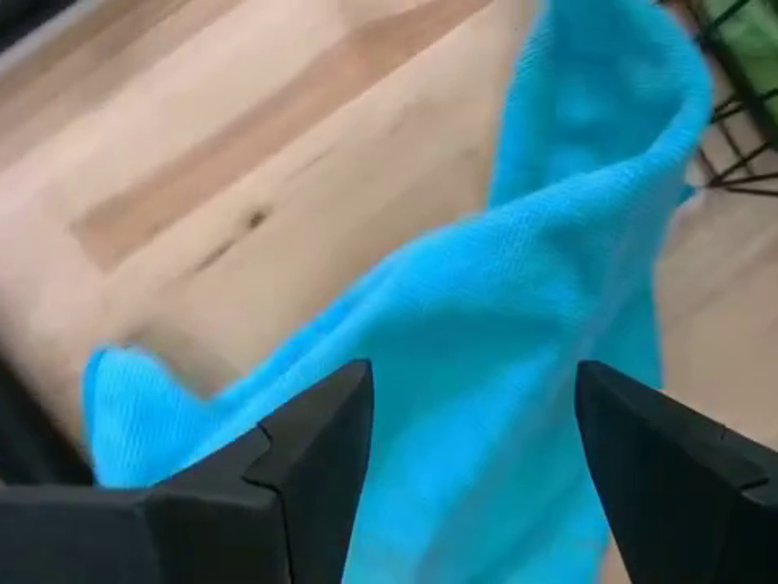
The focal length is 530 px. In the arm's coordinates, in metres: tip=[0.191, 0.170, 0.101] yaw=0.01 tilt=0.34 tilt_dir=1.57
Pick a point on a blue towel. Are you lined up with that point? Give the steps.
Blue towel: at (511, 297)
Going straight down, the gripper lands at: (466, 358)
Error right in the image ≈ 0.012 m
Error up in the image ≈ 0.019 m
Image right, in the arm's axes = (cos(yaw), sin(yaw)) = (cos(0.01), sin(0.01)) = (1.000, 0.010)
Image up, in the arm's axes = (-sin(yaw), cos(yaw)) = (-0.010, 1.000)
Move = error right × image right + error up × image up = 0.012 × (1.000, 0.010) + 0.019 × (-0.010, 1.000) = (0.012, 0.019) m
Goal = tip + move = (0.191, 0.170) + (0.012, 0.019) = (0.203, 0.189) m
Length of the move = √(0.012² + 0.019²) = 0.022 m
Lined up (within 0.02 m)? 0.022 ≥ 0.02, so no
